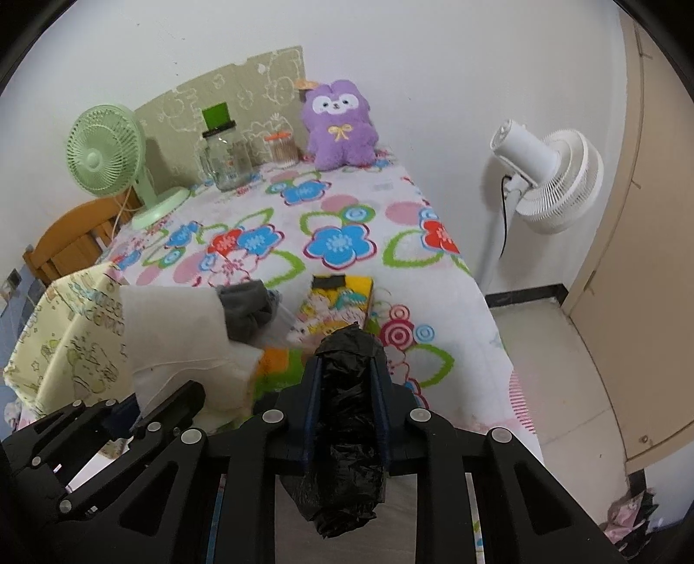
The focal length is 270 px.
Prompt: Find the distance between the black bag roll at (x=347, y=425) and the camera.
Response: 4.1 in

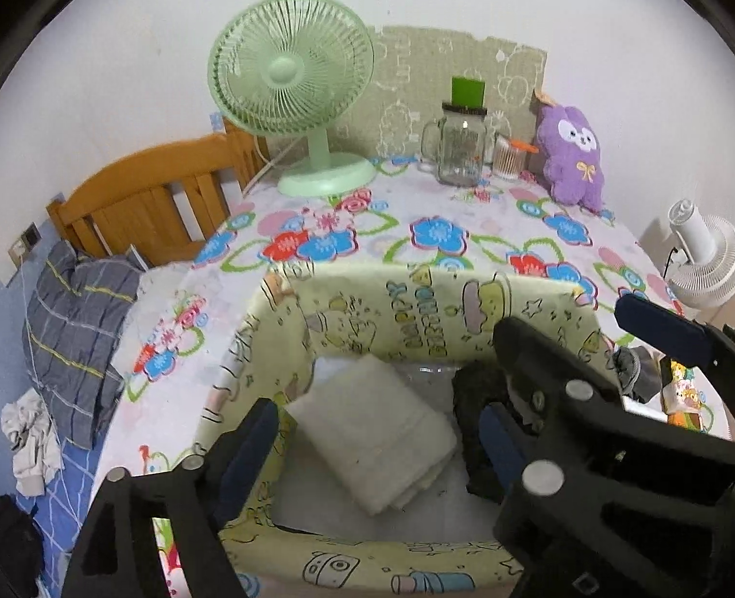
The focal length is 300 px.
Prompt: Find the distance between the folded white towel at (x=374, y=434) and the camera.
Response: 6.2 in

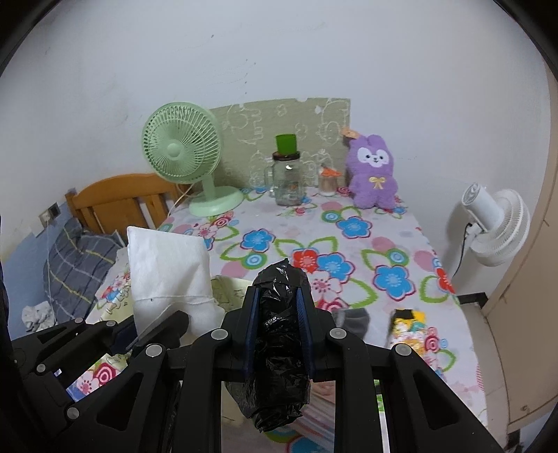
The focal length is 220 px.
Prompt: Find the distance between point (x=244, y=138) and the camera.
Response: 24.2 in

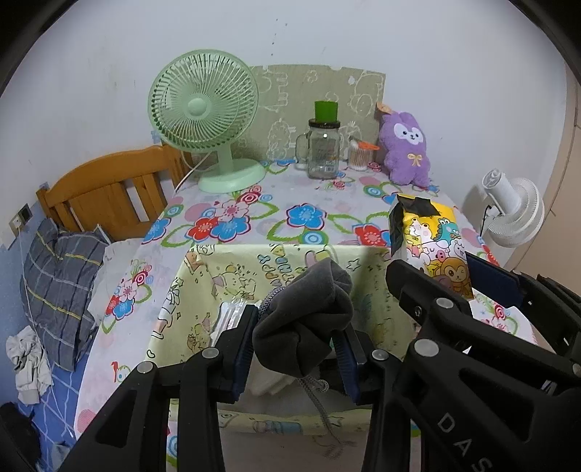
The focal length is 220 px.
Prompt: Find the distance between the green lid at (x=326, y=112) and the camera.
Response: 16.0 in

